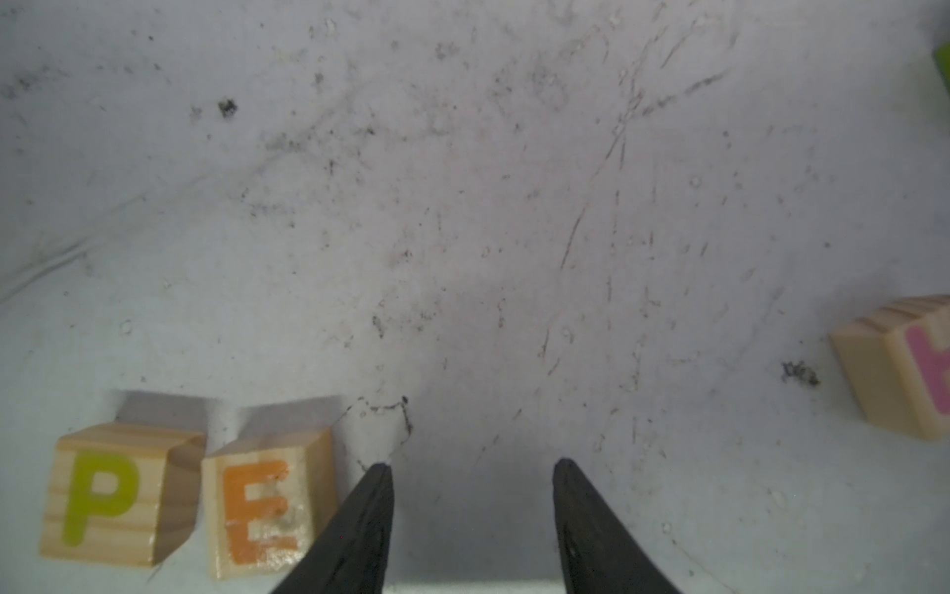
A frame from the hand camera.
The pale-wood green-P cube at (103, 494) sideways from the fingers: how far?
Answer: 98 mm to the left.
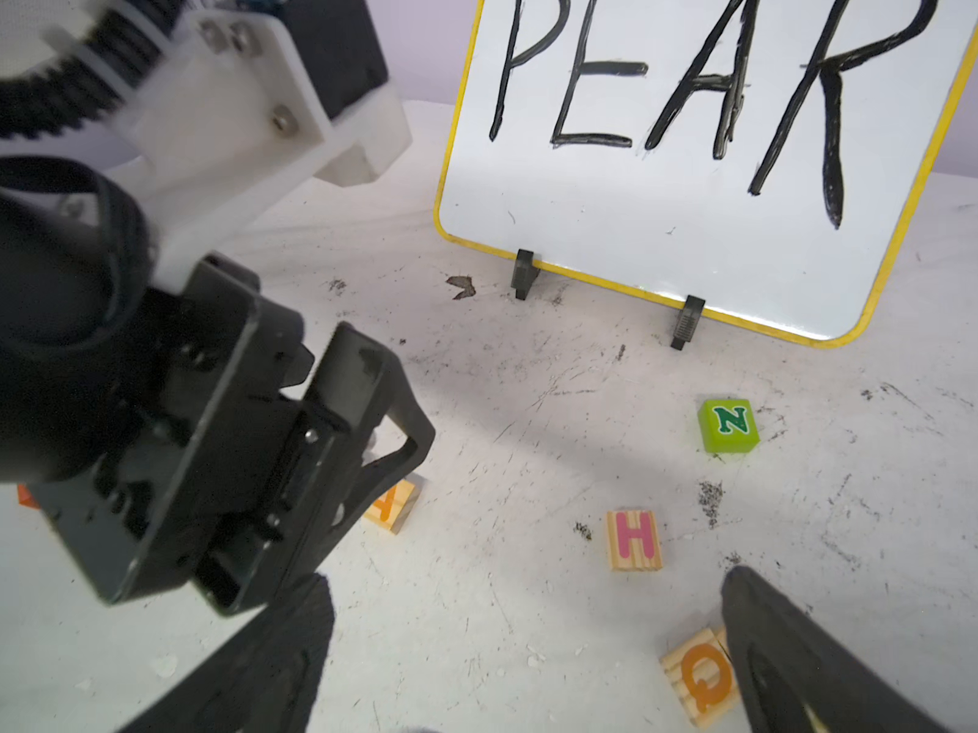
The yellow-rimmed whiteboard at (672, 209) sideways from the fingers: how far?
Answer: 113 mm to the right.
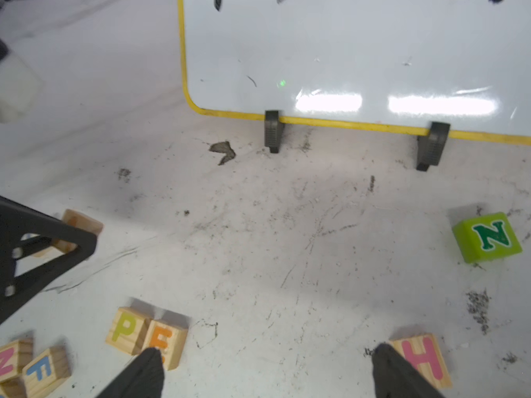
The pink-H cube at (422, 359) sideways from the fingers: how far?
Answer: 107 mm to the right.
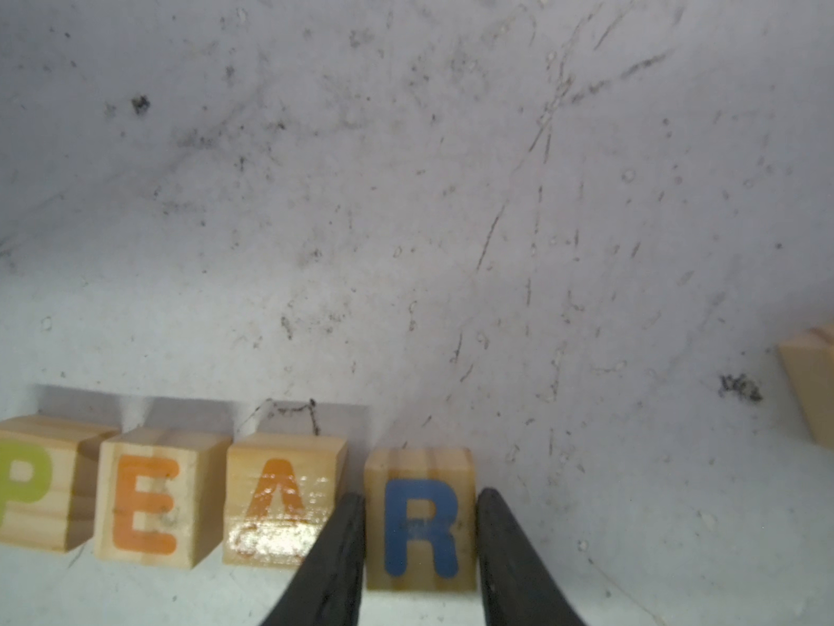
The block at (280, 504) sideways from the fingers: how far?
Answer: 37 mm to the left.
